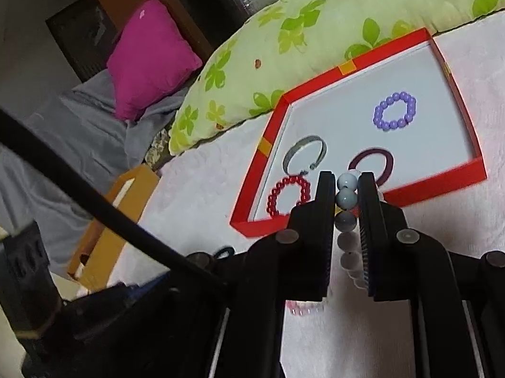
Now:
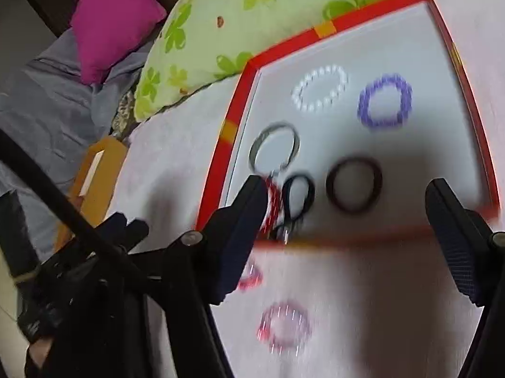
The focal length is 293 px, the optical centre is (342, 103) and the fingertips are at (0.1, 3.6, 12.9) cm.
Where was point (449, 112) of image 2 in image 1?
[444, 111]
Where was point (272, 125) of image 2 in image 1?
[303, 139]
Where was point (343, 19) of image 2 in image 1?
[362, 59]
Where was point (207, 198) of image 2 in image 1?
[242, 199]
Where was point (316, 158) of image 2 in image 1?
[340, 156]
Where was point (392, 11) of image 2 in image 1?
[401, 50]
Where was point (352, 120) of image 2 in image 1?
[369, 126]
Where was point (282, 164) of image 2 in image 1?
[311, 164]
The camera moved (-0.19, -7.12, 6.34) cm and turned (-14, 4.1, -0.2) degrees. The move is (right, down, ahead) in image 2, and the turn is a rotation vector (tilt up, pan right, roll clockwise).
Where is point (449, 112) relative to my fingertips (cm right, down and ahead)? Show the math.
In image 1: (444, 111)
Lens distortion: small
Corrected for the turn = (444, 111) rotated by (14, -4.1, 0.2) degrees = (423, 39)
Shift in y = 39 - 112 = -73 px
Pixels from centre = 39 - 103 = -64 px
Depth = (focal length × move down - pixels from centre × move ahead) / shift = (293 × (-7.12) - (-64) × 6.34) / (-73) = (-2086.16 - (-405.76)) / (-73) = -1680.4 / (-73) = 23.0 cm
Right of the camera ≈ 8.8 cm
Down from the camera ≈ 0.8 cm
Offset = (right, down, depth) - fingertips = (8.8, 0.8, 23.0) - (0.1, 3.6, 12.9) = (8.7, -2.8, 10.1) cm
Would the fingertips close on that exact spot? no
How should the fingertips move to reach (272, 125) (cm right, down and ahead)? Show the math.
In image 1: (303, 139)
Lens distortion: small
Corrected for the turn = (303, 139) rotated by (14, -4.1, 0.2) degrees = (281, 67)
Shift in y = 67 - 125 = -58 px
Pixels from centre = 67 - 103 = -36 px
Depth = (focal length × move down - pixels from centre × move ahead) / shift = (293 × (-7.12) - (-36) × 6.34) / (-58) = (-2086.16 - (-228.24)) / (-58) = -1857.92 / (-58) = 32.0 cm
Right of the camera = (x - centre x) × depth / focal length = (272 - 342) × 32.0 / 293 = -7.6 cm
Down from the camera = (y - centre y) × depth / focal length = (125 - 103) × 32.0 / 293 = 2.4 cm
Offset = (right, down, depth) - fingertips = (-7.6, 2.4, 32.0) - (0.1, 3.6, 12.9) = (-7.7, -1.2, 19.1) cm
Would the fingertips close on that exact spot? no
